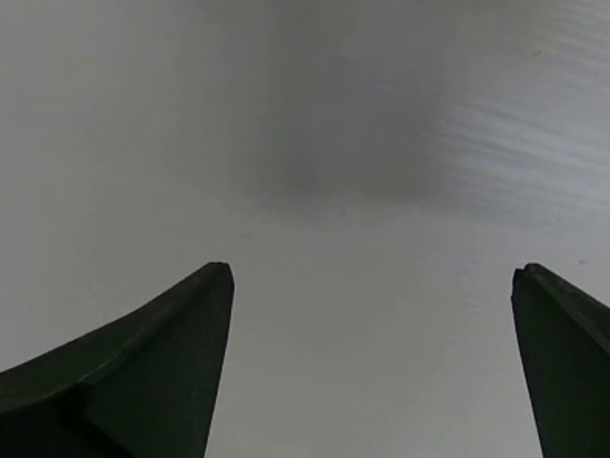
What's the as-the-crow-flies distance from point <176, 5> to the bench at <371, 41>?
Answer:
Approximately 63mm.
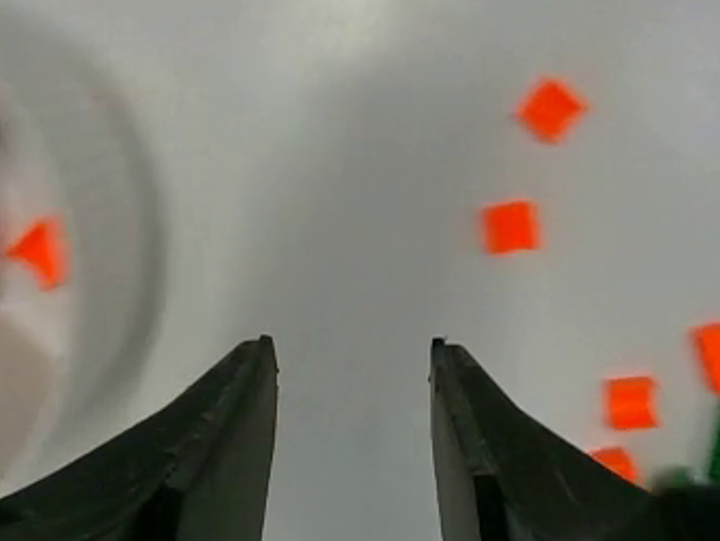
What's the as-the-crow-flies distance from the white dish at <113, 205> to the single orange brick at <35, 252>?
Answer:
Approximately 38mm.
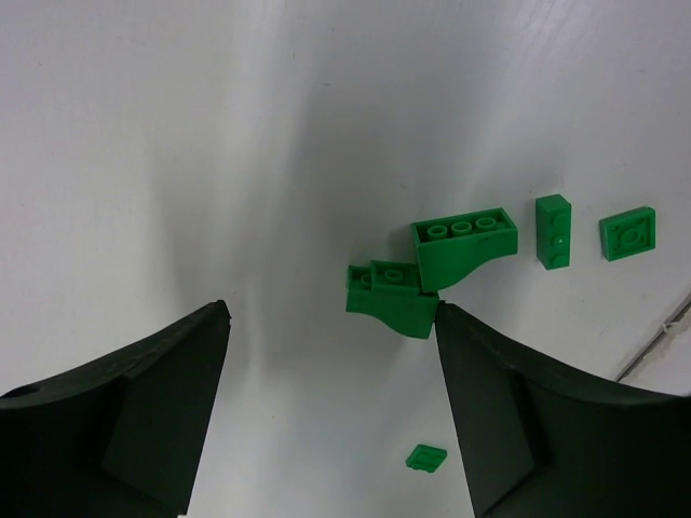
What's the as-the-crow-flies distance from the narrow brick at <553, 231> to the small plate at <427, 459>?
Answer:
Approximately 135mm.
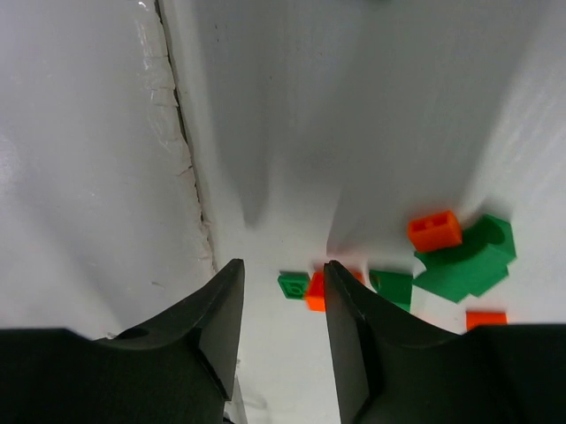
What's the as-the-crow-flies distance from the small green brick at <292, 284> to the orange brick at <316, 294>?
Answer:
Approximately 21mm.
